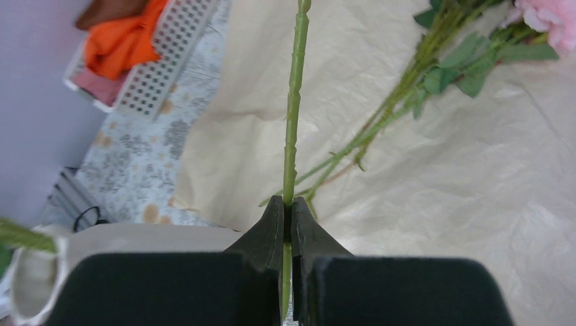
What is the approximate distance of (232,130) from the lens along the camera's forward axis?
0.453 metres

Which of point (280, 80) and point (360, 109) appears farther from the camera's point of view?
point (280, 80)

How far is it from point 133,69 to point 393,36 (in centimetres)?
41.2

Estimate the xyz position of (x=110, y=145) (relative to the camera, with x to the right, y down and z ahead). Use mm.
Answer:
(-374, -43, 604)

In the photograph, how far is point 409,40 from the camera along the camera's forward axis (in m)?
0.380

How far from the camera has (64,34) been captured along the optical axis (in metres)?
0.562

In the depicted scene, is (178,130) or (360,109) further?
(178,130)

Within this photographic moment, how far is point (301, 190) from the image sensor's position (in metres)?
0.396

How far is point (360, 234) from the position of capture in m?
0.351

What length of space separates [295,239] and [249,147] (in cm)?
36.4

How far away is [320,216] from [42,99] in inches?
23.79

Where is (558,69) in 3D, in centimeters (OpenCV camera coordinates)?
(27.7, -10.0, 30.1)

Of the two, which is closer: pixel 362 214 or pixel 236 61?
pixel 362 214

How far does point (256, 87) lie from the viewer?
1.526 feet

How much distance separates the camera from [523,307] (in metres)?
0.273

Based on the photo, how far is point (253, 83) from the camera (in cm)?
47.1

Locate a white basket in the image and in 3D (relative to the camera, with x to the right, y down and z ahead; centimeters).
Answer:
(163, 61), at (-22.7, -18.7, 52.0)

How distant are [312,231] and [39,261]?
0.214m
